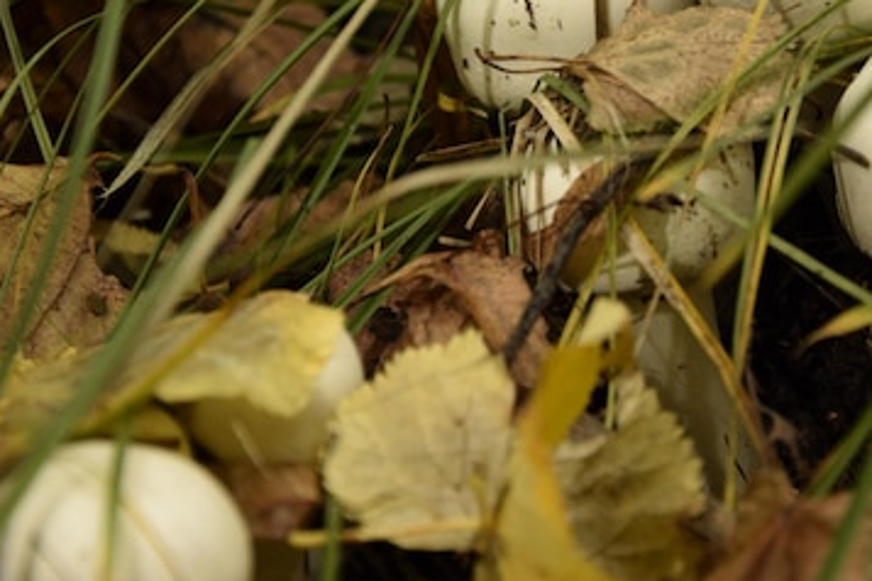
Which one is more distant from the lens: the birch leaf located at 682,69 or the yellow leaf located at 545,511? The birch leaf
